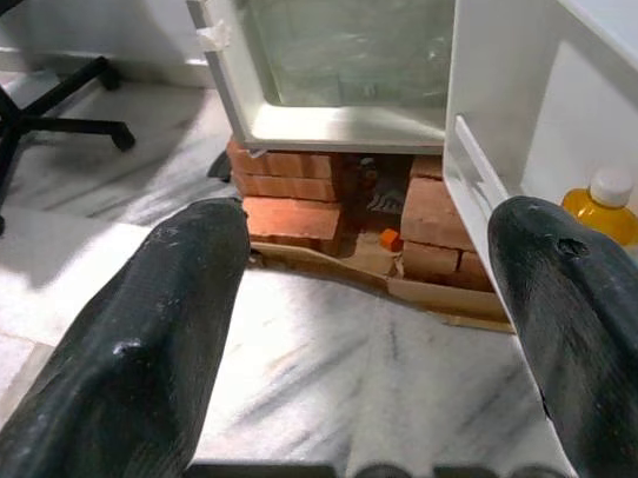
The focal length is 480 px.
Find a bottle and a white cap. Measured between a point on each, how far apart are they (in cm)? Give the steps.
Bottle: pixel (598, 206), depth ≈ 38.5 cm
White cap: pixel (611, 186), depth ≈ 37.3 cm
Gap in the image plane ≈ 1.7 cm
Depth gap = 38.5 − 37.3 = 1.2 cm
Straight-line distance = √(gap in the image plane² + depth gap²) = √(1.7² + 1.2²) = 2.1 cm
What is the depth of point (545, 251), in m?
0.08
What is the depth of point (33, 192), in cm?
116.1
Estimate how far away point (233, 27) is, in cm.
72.9
